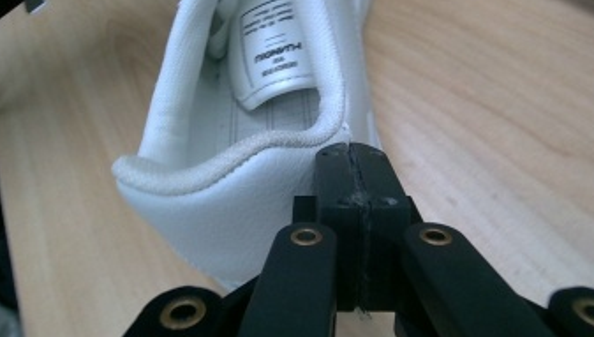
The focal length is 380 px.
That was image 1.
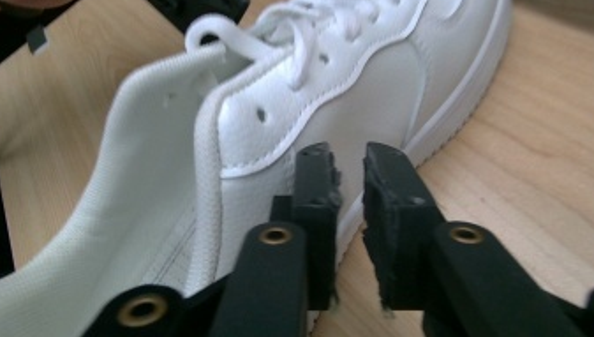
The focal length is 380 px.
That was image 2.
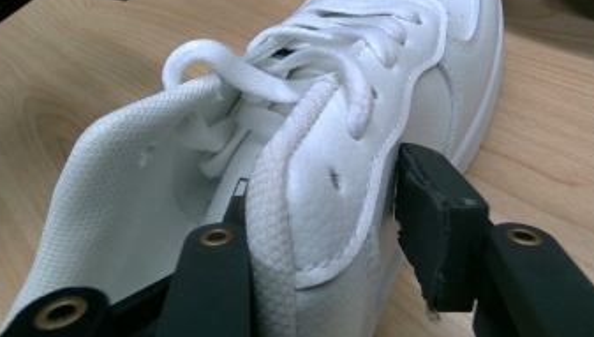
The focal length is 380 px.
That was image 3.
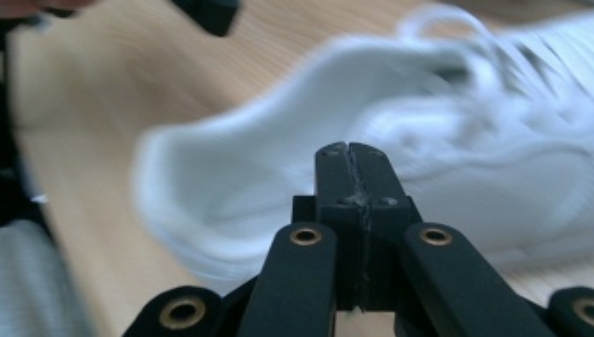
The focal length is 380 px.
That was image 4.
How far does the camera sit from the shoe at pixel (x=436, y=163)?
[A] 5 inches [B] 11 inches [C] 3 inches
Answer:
[A]
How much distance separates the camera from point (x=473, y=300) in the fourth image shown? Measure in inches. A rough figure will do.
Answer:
2 inches
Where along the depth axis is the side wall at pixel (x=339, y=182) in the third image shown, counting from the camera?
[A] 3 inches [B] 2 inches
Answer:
[A]
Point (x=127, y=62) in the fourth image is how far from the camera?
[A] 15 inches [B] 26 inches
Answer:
[A]
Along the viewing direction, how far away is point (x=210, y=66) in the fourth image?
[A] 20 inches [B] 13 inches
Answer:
[B]
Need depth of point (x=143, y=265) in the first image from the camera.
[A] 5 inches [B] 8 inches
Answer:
[B]
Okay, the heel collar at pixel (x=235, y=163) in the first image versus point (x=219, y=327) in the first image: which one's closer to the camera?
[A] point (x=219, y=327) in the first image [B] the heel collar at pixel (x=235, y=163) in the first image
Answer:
[A]
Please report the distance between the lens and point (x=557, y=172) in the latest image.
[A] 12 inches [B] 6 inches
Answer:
[B]
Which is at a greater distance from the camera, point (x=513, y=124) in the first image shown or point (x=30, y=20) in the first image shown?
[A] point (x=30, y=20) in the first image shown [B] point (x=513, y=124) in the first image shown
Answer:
[A]
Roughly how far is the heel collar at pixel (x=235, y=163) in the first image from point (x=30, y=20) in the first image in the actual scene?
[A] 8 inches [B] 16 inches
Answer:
[B]
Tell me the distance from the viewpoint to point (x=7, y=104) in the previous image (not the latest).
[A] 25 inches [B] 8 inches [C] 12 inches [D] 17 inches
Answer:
[C]
